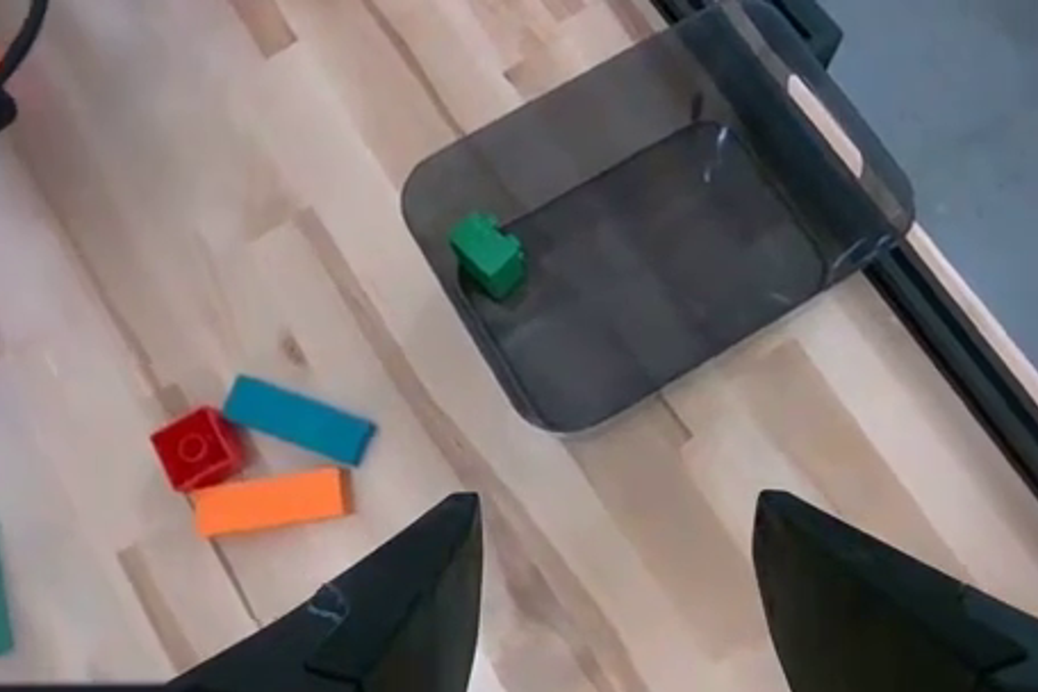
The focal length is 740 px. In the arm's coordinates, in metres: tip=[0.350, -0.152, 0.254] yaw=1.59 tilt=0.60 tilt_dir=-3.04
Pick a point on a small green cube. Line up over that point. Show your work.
Small green cube: at (485, 249)
Going straight down, the gripper lands at: (618, 574)
Offset right in the image: about -0.063 m
Offset up in the image: about 0.153 m
Image right, in the arm's axes = (cos(yaw), sin(yaw)) = (cos(1.59), sin(1.59)) = (-0.019, 1.000)
Image up, in the arm's axes = (-sin(yaw), cos(yaw)) = (-1.000, -0.019)
Move = offset right * image right + offset up * image up = -0.063 * (-0.019, 1.000) + 0.153 * (-1.000, -0.019) = (-0.152, -0.066) m
New position = tip + move = (0.350, -0.152) + (-0.152, -0.066) = (0.198, -0.218) m
Length of the move = sqrt((-0.152)^2 + (-0.066)^2) = 0.166 m
Lined up to begin with (within 0.02 m)? 0.166 >= 0.02, so no
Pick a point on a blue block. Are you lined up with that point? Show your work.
Blue block: at (267, 408)
Going straight down, the gripper lands at: (618, 574)
Offset right in the image: about -0.174 m
Offset up in the image: about 0.080 m
Image right, in the arm's axes = (cos(yaw), sin(yaw)) = (cos(1.59), sin(1.59)) = (-0.019, 1.000)
Image up, in the arm's axes = (-sin(yaw), cos(yaw)) = (-1.000, -0.019)
Move = offset right * image right + offset up * image up = -0.174 * (-0.019, 1.000) + 0.080 * (-1.000, -0.019) = (-0.077, -0.176) m
New position = tip + move = (0.350, -0.152) + (-0.077, -0.176) = (0.273, -0.328) m
Length of the move = sqrt((-0.077)^2 + (-0.176)^2) = 0.192 m
Lined up (within 0.02 m)? 0.192 >= 0.02, so no
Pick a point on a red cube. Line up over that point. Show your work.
Red cube: at (196, 445)
Going straight down, the gripper lands at: (618, 574)
Offset right in the image: about -0.206 m
Offset up in the image: about 0.060 m
Image right, in the arm's axes = (cos(yaw), sin(yaw)) = (cos(1.59), sin(1.59)) = (-0.019, 1.000)
Image up, in the arm's axes = (-sin(yaw), cos(yaw)) = (-1.000, -0.019)
Move = offset right * image right + offset up * image up = -0.206 * (-0.019, 1.000) + 0.060 * (-1.000, -0.019) = (-0.056, -0.207) m
New position = tip + move = (0.350, -0.152) + (-0.056, -0.207) = (0.294, -0.359) m
Length of the move = sqrt((-0.056)^2 + (-0.207)^2) = 0.214 m
Lined up to begin with (within 0.02 m)? 0.214 >= 0.02, so no
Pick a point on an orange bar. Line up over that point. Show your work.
Orange bar: at (308, 497)
Going straight down, the gripper lands at: (618, 574)
Offset right in the image: about -0.150 m
Offset up in the image: about 0.036 m
Image right, in the arm's axes = (cos(yaw), sin(yaw)) = (cos(1.59), sin(1.59)) = (-0.019, 1.000)
Image up, in the arm's axes = (-sin(yaw), cos(yaw)) = (-1.000, -0.019)
Move = offset right * image right + offset up * image up = -0.150 * (-0.019, 1.000) + 0.036 * (-1.000, -0.019) = (-0.033, -0.151) m
New position = tip + move = (0.350, -0.152) + (-0.033, -0.151) = (0.317, -0.303) m
Length of the move = sqrt((-0.033)^2 + (-0.151)^2) = 0.155 m
Lined up to begin with (within 0.02 m)? 0.155 >= 0.02, so no
